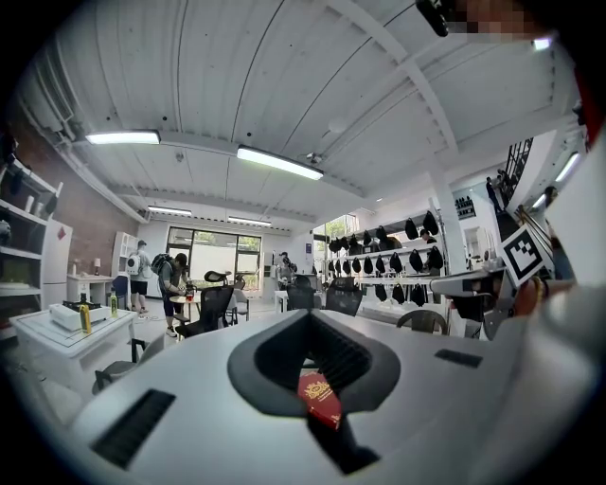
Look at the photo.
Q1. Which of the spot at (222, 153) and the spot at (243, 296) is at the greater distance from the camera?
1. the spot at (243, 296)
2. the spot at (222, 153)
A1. 1. the spot at (243, 296)

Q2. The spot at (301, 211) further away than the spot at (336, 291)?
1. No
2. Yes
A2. 2. Yes

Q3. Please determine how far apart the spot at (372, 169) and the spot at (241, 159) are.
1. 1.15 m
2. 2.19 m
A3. 2. 2.19 m

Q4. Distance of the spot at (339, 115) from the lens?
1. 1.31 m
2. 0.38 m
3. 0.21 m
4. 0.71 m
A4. 1. 1.31 m

